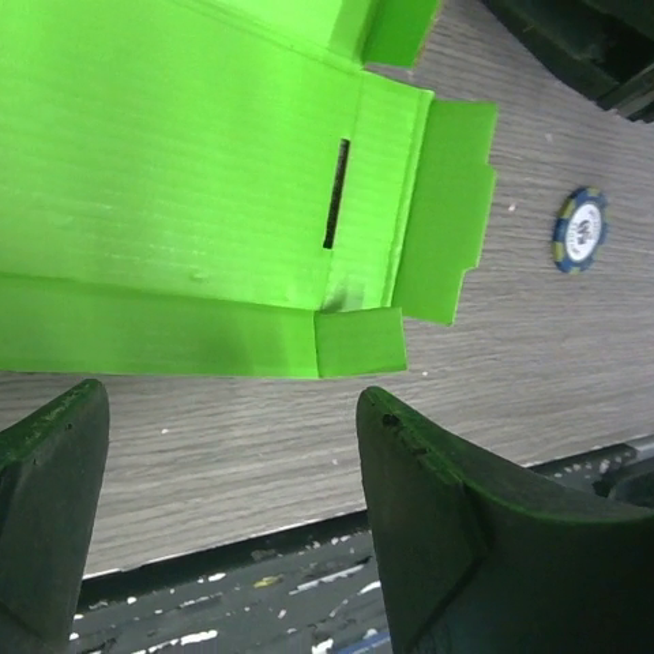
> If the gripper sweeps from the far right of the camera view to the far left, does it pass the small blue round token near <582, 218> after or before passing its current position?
before
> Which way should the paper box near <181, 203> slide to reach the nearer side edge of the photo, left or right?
left
